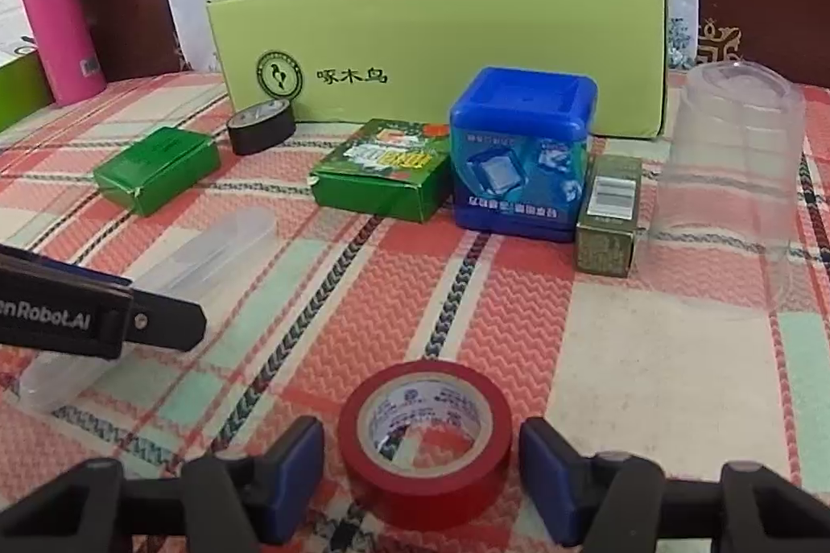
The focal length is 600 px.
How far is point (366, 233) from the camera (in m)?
0.263
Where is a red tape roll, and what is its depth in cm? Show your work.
Location: (427, 393)
Opposite edges: (339, 444), (510, 444)
Apparent size = 510 - 339 = 171 px
Real size: about 4.3 cm
Distance from the camera = focal length * real size / apparent size = 600 * 4.3 / 171 = 15.1 cm
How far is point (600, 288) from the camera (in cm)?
22.0
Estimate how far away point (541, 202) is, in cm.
23.6
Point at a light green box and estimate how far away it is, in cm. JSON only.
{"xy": [357, 51], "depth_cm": 32.9}
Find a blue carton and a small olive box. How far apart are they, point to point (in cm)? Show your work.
Blue carton: pixel (518, 124), depth: about 21.9 cm
Small olive box: pixel (611, 204), depth: about 22.4 cm
Gap across the image: about 4.8 cm
Depth gap = 22.4 - 21.9 = 0.5 cm
Distance = sqrt(gap across the image^2 + depth gap^2) = sqrt(4.8^2 + 0.5^2) = 4.8 cm
